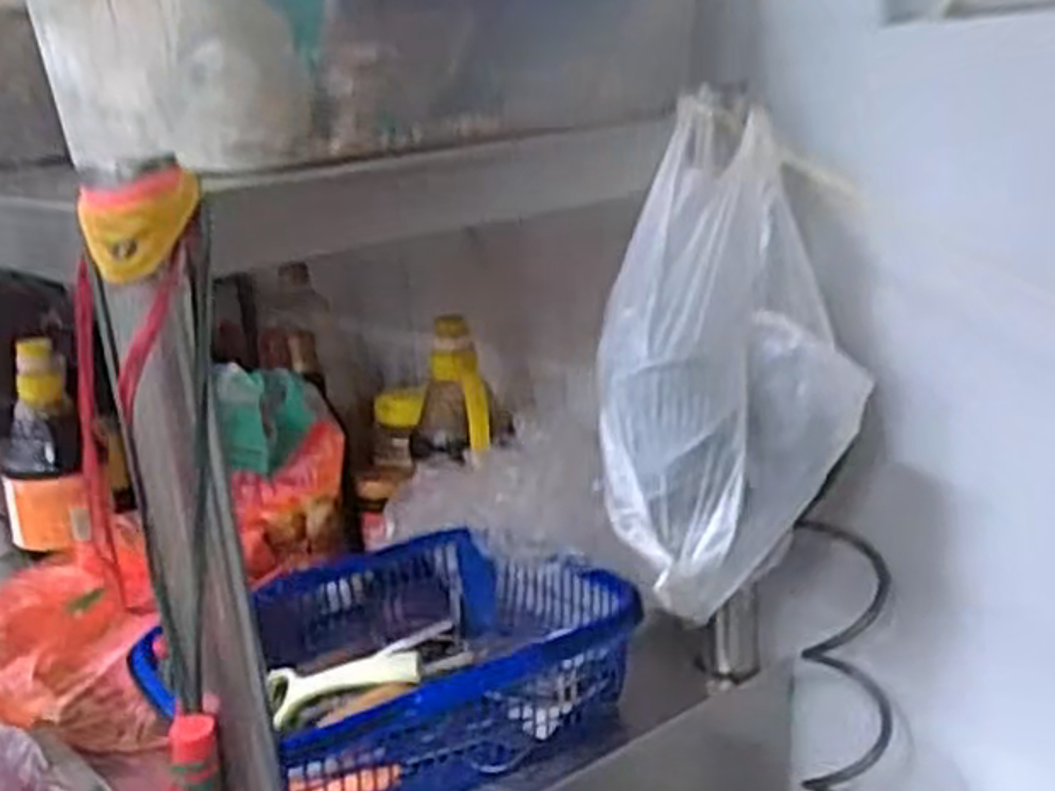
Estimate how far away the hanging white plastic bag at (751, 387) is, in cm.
74.9
